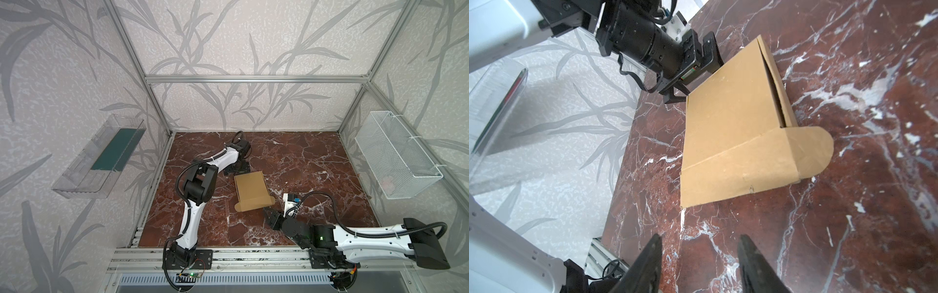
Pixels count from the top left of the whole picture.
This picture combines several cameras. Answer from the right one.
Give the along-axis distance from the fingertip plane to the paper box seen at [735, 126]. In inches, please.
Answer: 5.2 in.
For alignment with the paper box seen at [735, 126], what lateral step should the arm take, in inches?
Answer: Estimate: 1.9 in to the right.
